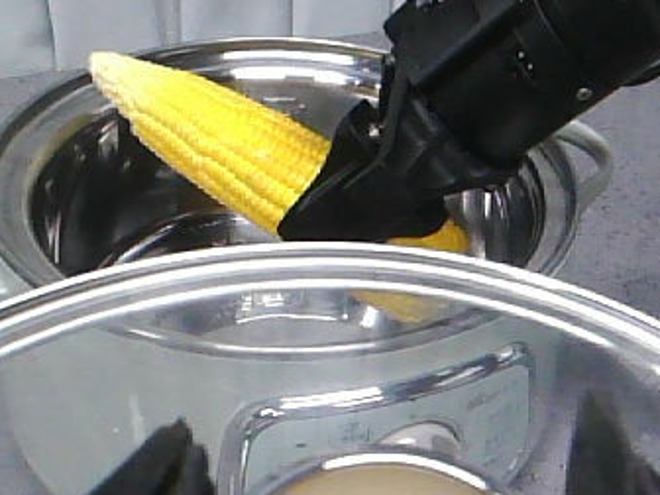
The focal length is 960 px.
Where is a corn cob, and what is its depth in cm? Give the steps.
Position in the image: (230, 144)
Endpoints: (172, 167), (221, 86)
Apparent size = sqrt((221 - 172)**2 + (167 - 86)**2) = 95 px
True size ~ 4.0 cm
Distance from the camera = focal length * true size / apparent size = 960 * 4.0 / 95 = 40.4 cm
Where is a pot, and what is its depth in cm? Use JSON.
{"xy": [299, 370], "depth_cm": 30.0}
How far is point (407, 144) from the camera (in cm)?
33.9
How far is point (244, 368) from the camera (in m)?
0.294
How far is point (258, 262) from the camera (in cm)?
18.3
